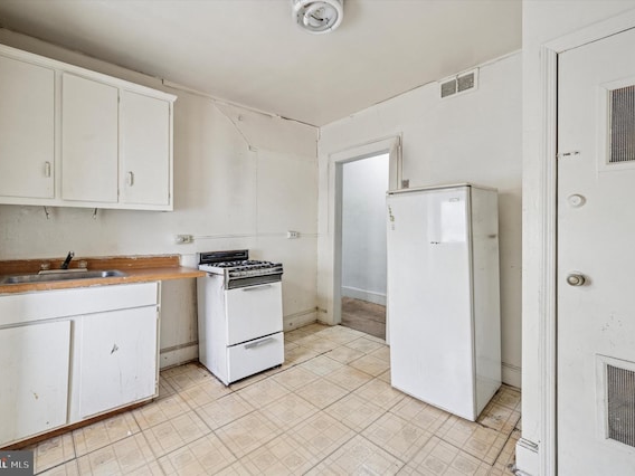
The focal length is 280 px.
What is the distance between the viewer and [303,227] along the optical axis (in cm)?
379

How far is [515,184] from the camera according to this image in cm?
228

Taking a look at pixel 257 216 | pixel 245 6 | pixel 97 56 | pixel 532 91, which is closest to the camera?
pixel 532 91

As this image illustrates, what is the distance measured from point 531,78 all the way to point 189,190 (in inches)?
109

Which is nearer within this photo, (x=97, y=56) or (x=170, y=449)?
(x=170, y=449)

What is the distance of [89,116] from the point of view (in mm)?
1986

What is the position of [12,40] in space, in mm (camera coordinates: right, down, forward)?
(-2190, -1417, 1964)

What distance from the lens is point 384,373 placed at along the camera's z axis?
2.53m

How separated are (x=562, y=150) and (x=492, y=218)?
804mm

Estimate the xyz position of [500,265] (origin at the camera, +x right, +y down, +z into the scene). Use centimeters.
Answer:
(155, 23, 238)

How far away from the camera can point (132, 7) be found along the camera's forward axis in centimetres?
175

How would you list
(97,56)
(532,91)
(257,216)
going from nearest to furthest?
(532,91) < (97,56) < (257,216)

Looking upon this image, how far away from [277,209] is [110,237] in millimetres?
1769

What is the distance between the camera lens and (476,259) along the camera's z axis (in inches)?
75.9

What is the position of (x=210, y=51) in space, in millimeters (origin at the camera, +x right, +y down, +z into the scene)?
(-860, -1495, 2217)

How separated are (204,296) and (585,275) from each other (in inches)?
108

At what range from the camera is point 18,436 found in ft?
5.11

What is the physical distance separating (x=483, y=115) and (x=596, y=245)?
5.19 ft

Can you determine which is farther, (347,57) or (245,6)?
(347,57)

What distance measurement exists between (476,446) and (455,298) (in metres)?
0.87

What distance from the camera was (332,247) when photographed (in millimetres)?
3753

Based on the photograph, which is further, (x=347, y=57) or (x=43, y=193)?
(x=347, y=57)

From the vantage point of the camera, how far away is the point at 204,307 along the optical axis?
2.65 metres
